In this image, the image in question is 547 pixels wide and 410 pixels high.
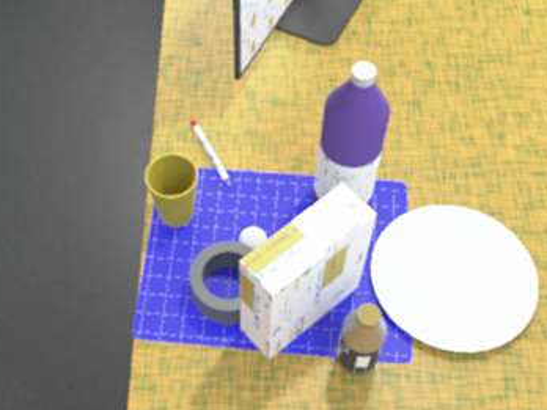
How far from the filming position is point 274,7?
1343mm

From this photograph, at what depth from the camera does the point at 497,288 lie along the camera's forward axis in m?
1.242

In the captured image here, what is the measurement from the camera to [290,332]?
45.48 inches

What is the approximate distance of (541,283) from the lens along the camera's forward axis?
49.39 inches

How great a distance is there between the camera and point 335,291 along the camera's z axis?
117.2 cm

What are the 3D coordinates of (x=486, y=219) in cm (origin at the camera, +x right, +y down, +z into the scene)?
(31.9, 2.0, 128.9)

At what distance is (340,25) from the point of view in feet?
4.922

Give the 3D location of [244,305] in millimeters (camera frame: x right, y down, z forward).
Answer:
(-40, 134, 1115)

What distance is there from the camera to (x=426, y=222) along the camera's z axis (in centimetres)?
128.7

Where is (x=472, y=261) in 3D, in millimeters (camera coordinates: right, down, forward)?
(291, 82, 1263)

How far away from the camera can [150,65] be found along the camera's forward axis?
2.642 m

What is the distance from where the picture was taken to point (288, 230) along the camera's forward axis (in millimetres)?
1043
